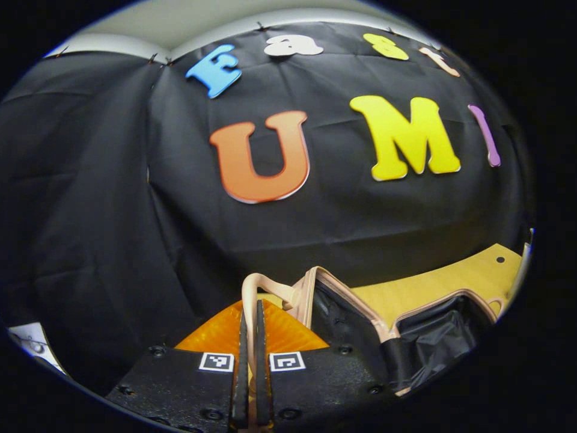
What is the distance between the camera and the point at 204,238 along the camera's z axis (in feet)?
1.731

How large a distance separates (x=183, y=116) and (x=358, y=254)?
73.8cm

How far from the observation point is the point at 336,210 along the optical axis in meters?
0.489

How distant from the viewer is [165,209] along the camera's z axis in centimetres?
49.3

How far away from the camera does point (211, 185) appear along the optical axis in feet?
1.696

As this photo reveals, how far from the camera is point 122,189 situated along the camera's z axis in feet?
1.264

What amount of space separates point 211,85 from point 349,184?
598mm

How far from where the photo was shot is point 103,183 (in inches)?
12.57

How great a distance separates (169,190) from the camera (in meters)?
0.495

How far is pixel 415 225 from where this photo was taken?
45.8cm

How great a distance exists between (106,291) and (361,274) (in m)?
0.710

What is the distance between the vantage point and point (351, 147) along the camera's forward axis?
1.518 ft

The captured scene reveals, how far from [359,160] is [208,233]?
48.5 centimetres

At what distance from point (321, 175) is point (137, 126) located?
64.7cm

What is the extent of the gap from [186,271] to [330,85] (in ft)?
2.596

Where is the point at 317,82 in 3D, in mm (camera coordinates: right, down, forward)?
(112, -461, 440)

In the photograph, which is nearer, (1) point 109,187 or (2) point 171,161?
(1) point 109,187

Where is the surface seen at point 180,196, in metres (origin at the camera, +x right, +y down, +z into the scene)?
(-0.320, -0.070, 0.500)

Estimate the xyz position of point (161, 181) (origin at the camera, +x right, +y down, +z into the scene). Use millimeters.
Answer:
(-392, -129, 489)
